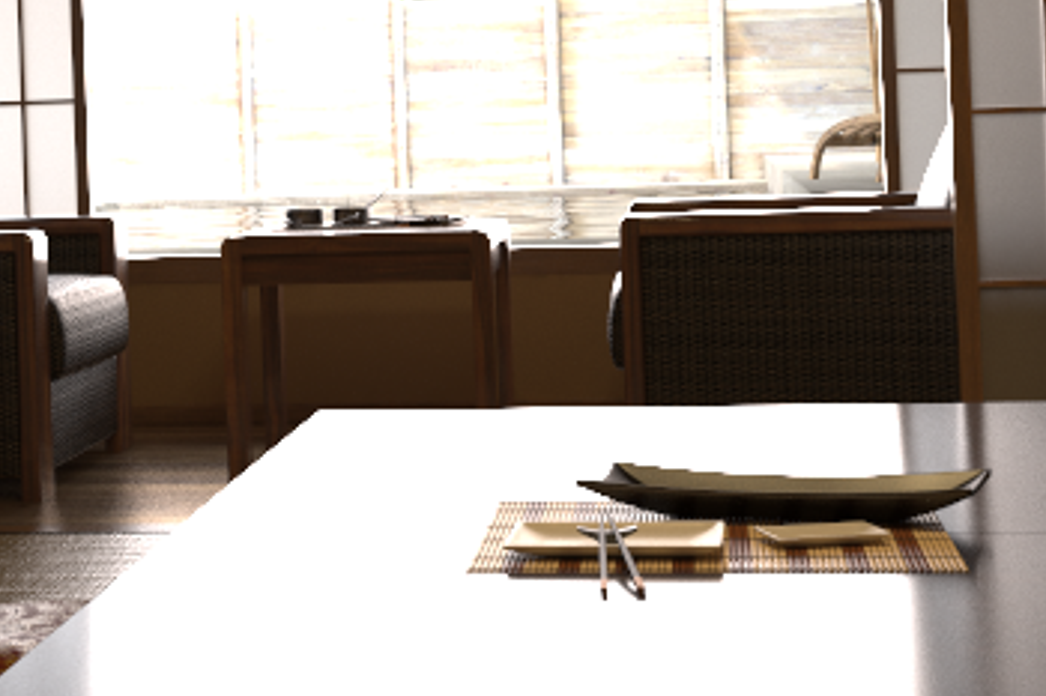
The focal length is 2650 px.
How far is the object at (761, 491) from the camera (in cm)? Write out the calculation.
Opposite edges: (583, 489), (970, 494)
Actual span ≈ 35.1 cm
Span in the image = √((970 - 583)² + (494 - 489)²) = 387 px
Distance = focal length × actual span / span in the image = 2650 × 35.1 / 387 = 240.3 cm
